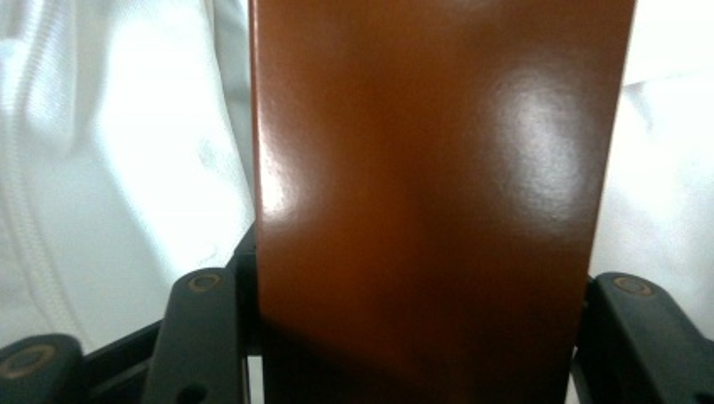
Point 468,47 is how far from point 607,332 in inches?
Around 2.2 inches, point to point.
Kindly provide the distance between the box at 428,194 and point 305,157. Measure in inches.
My estimate is 0.9 inches.
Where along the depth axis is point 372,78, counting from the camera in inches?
Its depth is about 2.4 inches.
